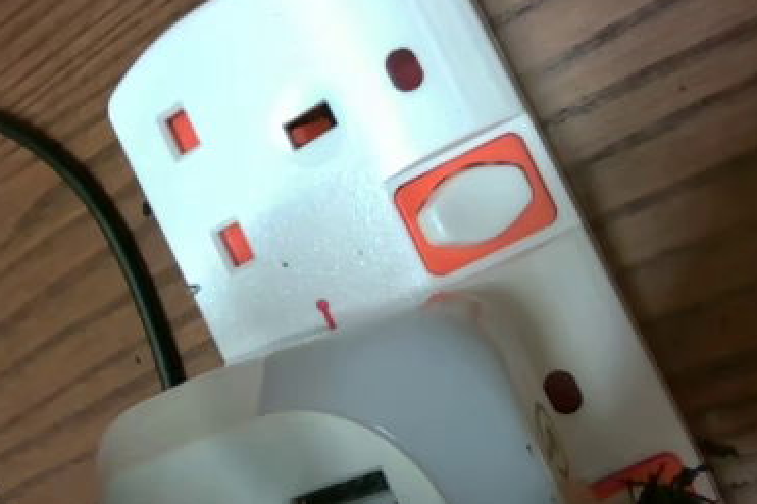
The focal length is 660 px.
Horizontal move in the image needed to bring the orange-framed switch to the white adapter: left.
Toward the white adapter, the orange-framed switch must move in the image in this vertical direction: down.
